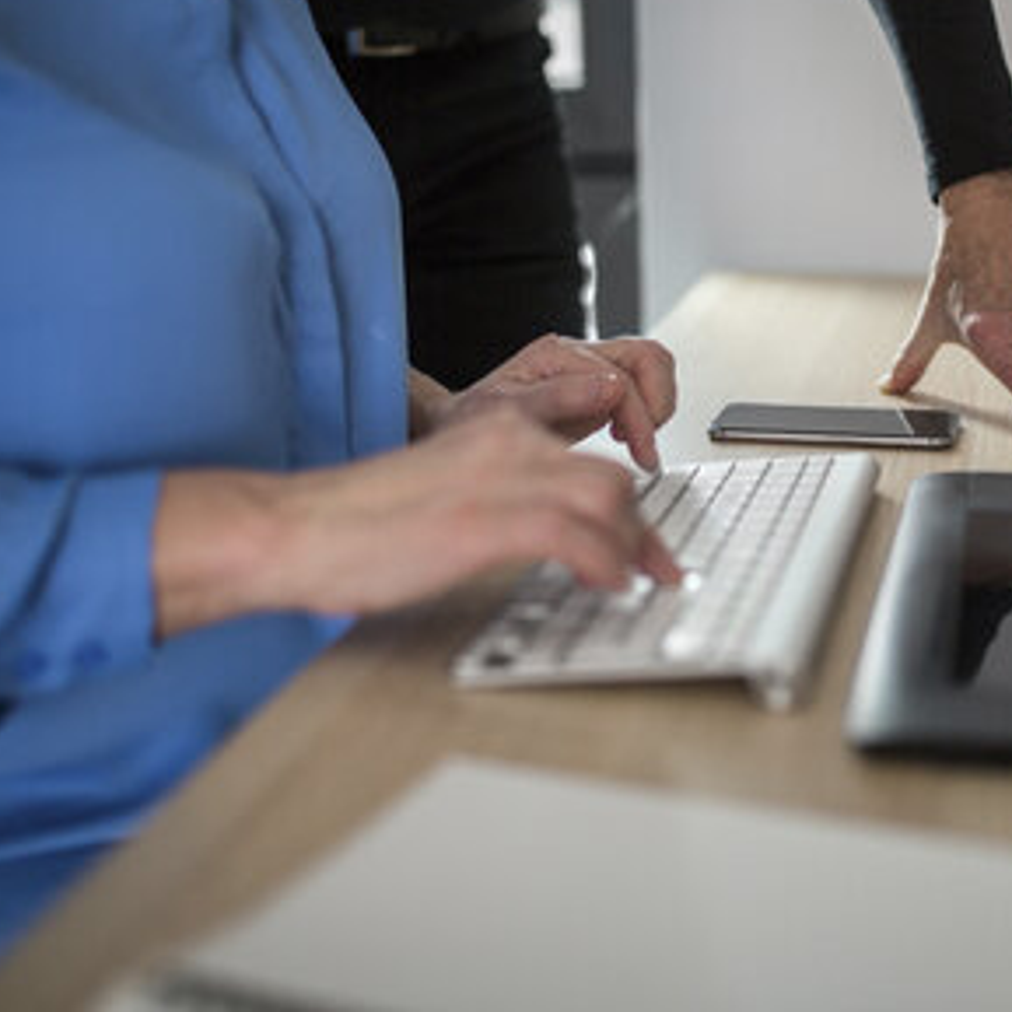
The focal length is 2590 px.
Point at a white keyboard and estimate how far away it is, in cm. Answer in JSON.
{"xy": [719, 600], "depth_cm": 110.2}
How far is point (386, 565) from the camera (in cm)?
105.6
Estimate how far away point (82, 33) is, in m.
1.178
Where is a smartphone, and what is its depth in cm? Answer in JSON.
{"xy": [835, 425], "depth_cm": 145.3}
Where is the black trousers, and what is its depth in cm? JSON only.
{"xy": [477, 197], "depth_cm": 175.4}
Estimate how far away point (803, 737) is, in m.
1.024
